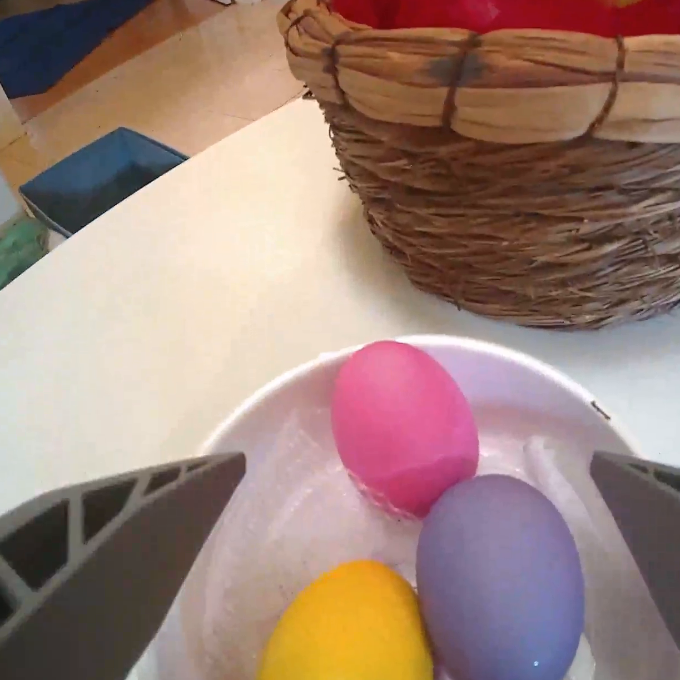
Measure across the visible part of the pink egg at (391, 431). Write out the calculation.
Physical size: about 3.9 cm
Opposite edges: (347, 469), (454, 380)
Size in pixels = sqrt((454 - 347)^2 + (469 - 380)^2) = 139 px
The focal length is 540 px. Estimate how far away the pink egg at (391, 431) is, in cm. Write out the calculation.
Depth = focal length * physical size / size in pixels = 540 * 3.9 / 139 = 15.2 cm
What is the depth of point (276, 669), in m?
0.112
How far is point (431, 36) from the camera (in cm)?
15.0
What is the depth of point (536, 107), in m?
0.142
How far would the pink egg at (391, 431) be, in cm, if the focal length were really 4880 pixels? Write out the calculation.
Depth = focal length * physical size / size in pixels = 4880 * 3.9 / 139 = 136.9 cm
